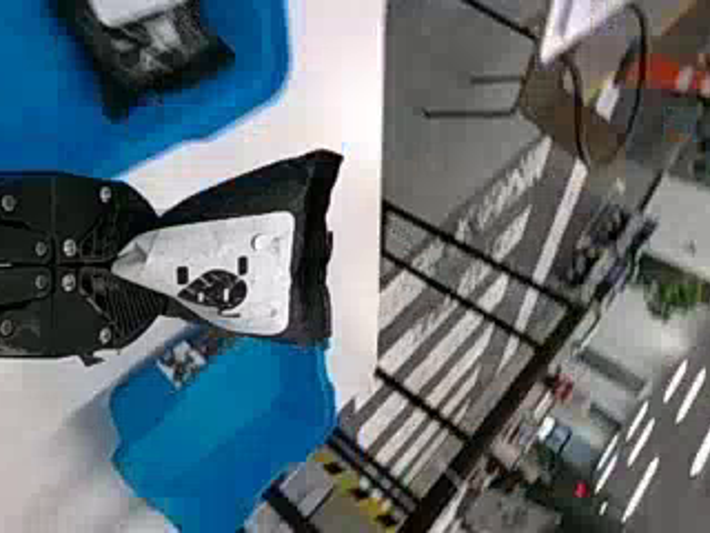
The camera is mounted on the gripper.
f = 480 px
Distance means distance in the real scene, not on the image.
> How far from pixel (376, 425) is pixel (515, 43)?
I'd say 3.02 m.
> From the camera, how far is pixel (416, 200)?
Looks like 2.49 m.
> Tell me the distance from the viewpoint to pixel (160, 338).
Close to 0.44 m.
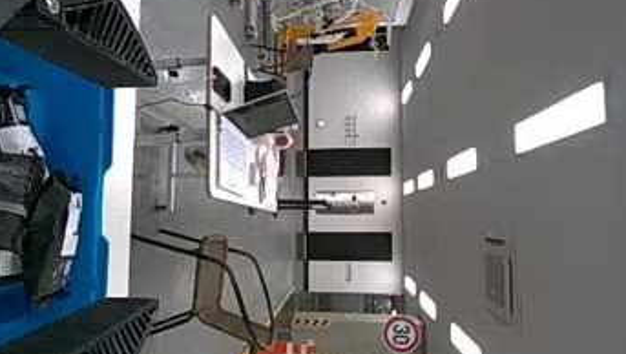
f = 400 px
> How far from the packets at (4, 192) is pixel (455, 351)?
I'd say 6.30 m.
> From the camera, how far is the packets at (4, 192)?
Looks like 0.34 m.
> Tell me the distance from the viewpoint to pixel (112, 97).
Close to 0.47 m.
